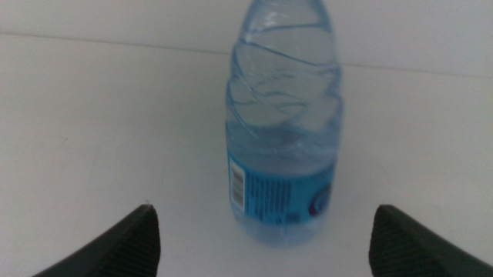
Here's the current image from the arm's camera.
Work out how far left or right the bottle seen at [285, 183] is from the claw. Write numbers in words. Fifteen millimetres to the right
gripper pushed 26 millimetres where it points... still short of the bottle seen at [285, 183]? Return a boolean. True
